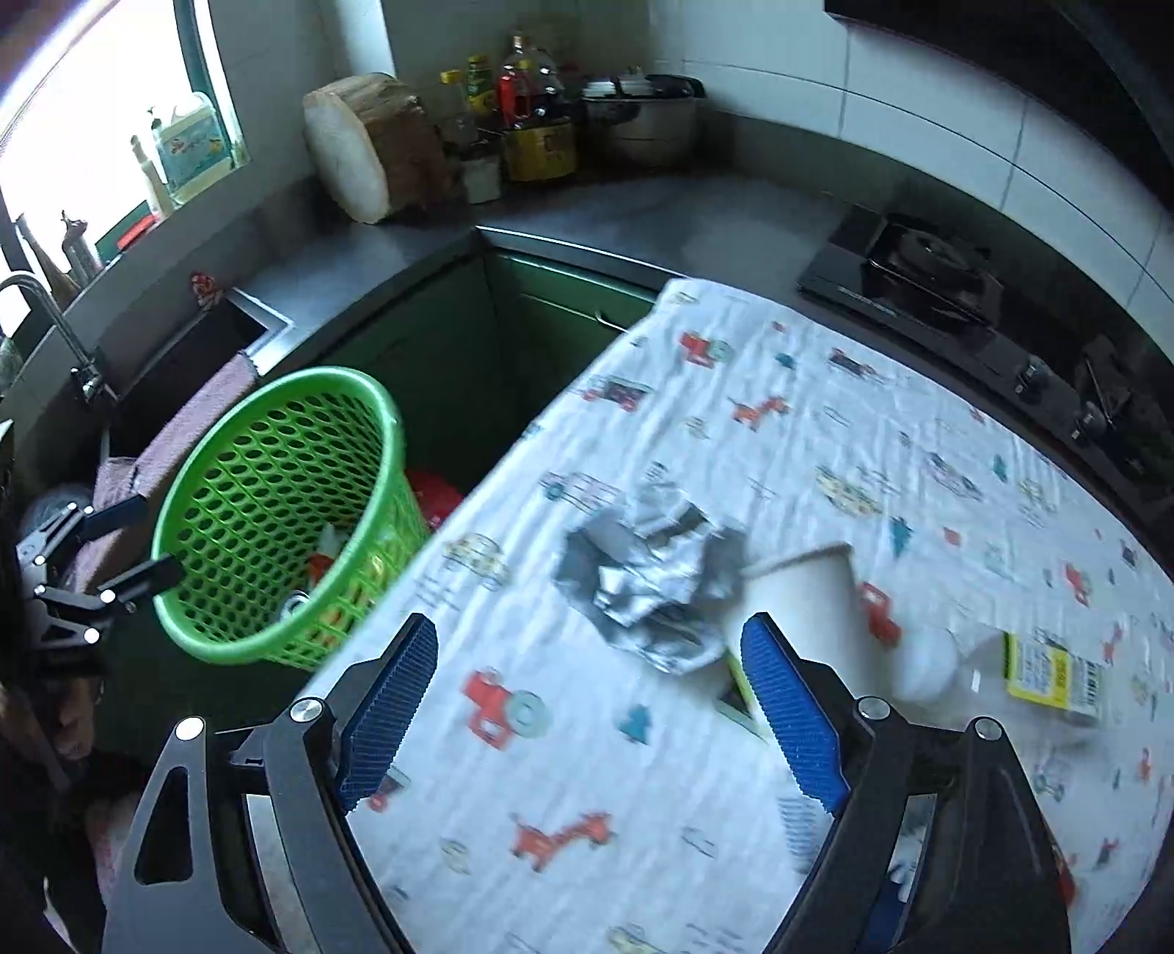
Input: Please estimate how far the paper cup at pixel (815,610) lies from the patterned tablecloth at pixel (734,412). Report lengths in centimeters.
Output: Roughly 17 cm.
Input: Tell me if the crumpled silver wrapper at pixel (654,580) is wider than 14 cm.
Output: No.
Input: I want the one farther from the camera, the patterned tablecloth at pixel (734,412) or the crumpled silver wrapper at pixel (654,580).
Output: The patterned tablecloth.
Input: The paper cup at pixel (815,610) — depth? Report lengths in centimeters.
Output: Roughly 16 cm.
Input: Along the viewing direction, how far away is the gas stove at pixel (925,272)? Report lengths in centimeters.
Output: Roughly 41 cm.
